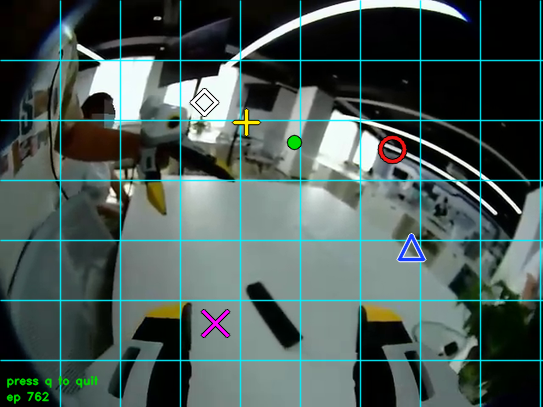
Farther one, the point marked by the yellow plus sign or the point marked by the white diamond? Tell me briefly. The point marked by the white diamond is further away.
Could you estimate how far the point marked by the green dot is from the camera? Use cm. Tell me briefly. Roughly 381 cm.
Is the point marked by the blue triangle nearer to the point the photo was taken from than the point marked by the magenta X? No.
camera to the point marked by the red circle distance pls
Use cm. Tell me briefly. That's 446 cm.
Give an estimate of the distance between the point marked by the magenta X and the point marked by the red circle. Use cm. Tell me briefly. It's about 618 cm.
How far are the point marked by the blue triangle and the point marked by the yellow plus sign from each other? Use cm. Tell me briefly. Best guess: 369 cm.
